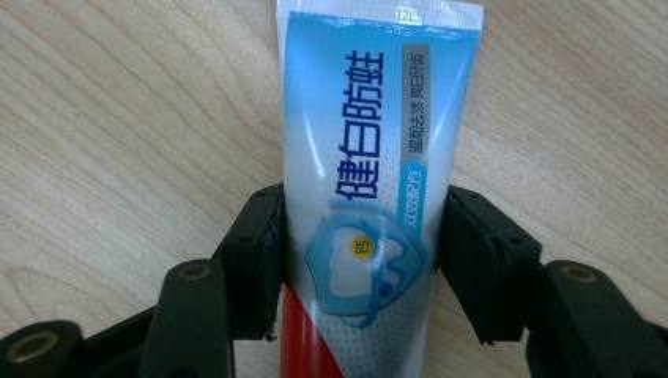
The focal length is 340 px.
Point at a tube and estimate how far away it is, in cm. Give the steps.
Position in the image: (371, 158)
Opposite edges: (284, 188), (448, 188)
Apparent size = 448 - 284 = 164 px
True size ≈ 3.9 cm
Distance = focal length · true size / apparent size = 340 · 3.9 / 164 = 8.1 cm
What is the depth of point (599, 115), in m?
0.103
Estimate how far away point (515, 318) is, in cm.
6.9
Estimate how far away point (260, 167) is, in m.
0.109
